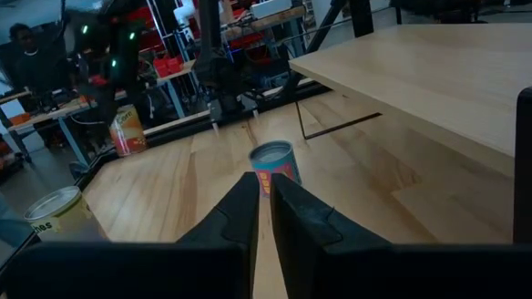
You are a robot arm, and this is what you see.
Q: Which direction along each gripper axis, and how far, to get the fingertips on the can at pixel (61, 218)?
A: Left by 9.3 inches, down by 6.4 inches, forward by 8.3 inches.
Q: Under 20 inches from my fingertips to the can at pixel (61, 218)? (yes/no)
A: Yes.
